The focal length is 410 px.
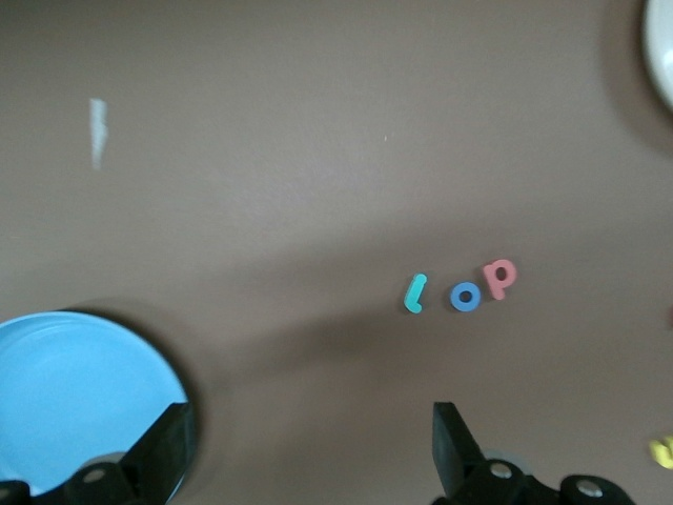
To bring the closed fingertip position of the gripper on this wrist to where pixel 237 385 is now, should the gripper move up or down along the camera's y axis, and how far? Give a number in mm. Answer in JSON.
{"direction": "down", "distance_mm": 48}

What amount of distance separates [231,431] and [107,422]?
103 millimetres

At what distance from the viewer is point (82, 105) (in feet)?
1.054

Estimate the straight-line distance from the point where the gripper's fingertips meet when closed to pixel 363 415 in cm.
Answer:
21.0

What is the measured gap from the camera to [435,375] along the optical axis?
356 mm

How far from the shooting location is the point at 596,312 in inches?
14.04

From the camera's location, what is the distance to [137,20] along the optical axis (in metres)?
0.316

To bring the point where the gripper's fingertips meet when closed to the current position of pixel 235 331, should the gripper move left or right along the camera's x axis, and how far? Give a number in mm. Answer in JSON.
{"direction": "left", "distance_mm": 78}

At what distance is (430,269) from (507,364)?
0.110m

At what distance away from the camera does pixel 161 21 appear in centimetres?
31.7

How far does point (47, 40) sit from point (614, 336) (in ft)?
1.741

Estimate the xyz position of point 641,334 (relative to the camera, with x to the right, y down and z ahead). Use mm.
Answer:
(270, 69, 360)

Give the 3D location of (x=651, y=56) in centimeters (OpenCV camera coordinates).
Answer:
(25.1, -16.2, 32.7)

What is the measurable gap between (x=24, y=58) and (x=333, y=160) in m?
0.253

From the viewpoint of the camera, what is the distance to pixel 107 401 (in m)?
0.338

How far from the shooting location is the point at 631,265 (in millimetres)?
354

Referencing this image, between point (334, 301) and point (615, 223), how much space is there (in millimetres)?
252

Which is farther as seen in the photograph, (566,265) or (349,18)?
(566,265)

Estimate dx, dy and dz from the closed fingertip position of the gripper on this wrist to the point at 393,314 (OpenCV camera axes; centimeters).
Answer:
(5.6, -1.4, 18.5)

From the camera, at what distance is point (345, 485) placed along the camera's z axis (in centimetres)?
36.3

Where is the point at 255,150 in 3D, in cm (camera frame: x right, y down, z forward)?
(-6.9, -8.6, 33.0)

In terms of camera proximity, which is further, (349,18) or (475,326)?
(475,326)

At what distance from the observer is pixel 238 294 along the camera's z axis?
0.342m

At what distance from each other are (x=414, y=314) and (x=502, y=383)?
0.334 ft
